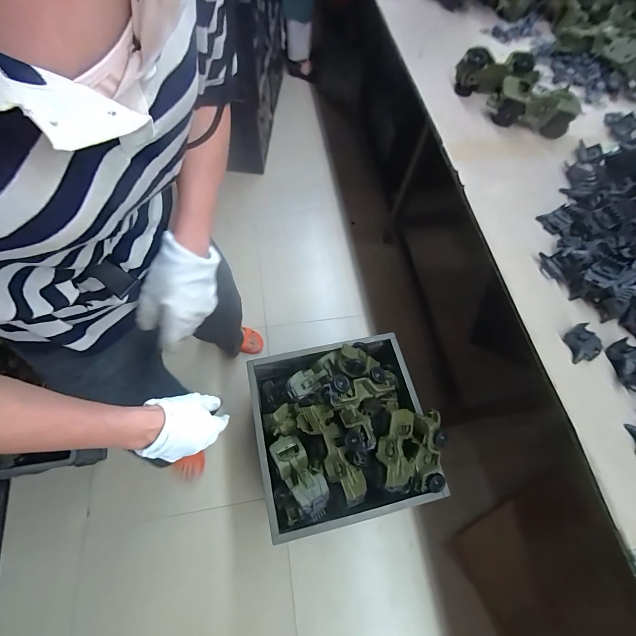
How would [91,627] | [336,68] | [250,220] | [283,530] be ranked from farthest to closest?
[336,68] → [250,220] → [91,627] → [283,530]

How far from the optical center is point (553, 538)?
2.894 feet

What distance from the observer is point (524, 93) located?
2.240 feet

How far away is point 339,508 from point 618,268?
701mm

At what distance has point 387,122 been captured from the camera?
1.328 meters

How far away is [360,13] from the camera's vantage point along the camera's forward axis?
1611 mm

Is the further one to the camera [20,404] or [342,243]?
[342,243]

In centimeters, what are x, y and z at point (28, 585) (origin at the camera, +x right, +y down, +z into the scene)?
(-79.8, 73.6, 86.7)

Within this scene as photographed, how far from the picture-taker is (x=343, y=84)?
5.768 feet

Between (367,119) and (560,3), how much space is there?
76.1 centimetres

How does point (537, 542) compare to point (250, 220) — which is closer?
point (537, 542)

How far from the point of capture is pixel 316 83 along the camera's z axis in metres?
1.829

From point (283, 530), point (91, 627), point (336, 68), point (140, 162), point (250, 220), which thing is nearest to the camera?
point (140, 162)

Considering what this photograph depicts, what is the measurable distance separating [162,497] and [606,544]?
1240 mm

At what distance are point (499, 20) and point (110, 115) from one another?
123.5 centimetres

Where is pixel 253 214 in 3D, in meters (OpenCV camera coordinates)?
(-0.295, -0.477, 1.446)

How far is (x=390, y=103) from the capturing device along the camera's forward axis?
4.216ft

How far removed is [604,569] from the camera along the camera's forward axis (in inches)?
31.93

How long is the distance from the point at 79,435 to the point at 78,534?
3.113ft

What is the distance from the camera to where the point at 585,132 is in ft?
2.443

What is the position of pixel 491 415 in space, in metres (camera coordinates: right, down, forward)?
(0.570, 0.322, 1.034)

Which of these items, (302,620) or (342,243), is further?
(342,243)

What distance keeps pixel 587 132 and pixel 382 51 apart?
0.926m
